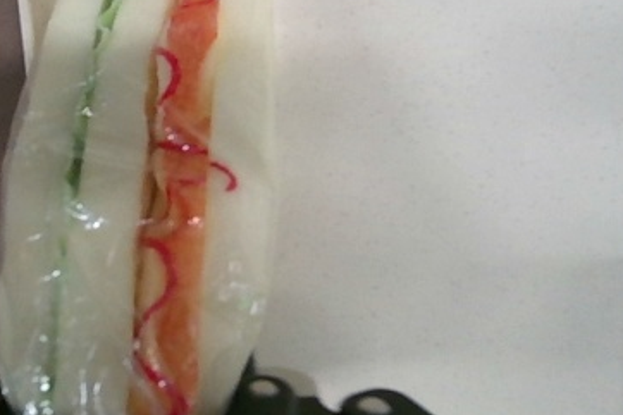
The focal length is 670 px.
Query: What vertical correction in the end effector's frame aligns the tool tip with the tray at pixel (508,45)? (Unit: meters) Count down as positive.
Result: -0.069
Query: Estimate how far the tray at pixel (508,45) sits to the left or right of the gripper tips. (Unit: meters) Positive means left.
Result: -0.089
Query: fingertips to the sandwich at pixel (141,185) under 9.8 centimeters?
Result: Yes
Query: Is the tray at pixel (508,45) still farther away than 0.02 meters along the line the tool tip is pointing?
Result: Yes
